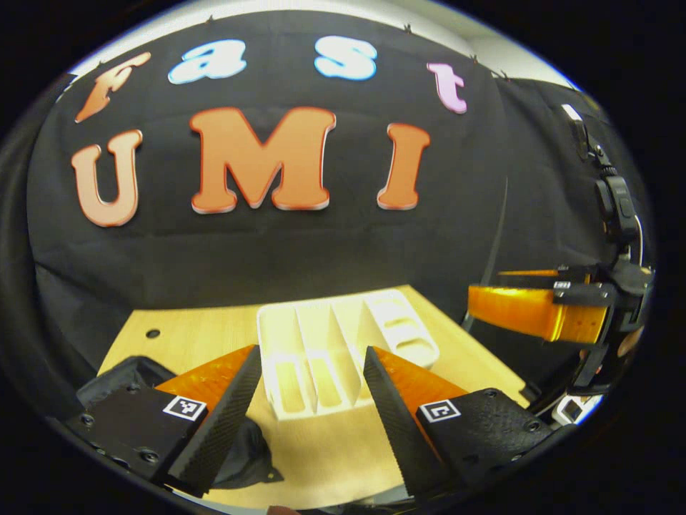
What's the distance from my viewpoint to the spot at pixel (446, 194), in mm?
703 millimetres

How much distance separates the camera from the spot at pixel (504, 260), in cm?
80.3 centimetres

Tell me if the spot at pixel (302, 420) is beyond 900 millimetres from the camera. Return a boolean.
false

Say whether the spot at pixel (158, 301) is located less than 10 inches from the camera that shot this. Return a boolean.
false

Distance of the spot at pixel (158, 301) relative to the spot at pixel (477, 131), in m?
1.345 metres

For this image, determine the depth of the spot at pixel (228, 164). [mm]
479 millimetres

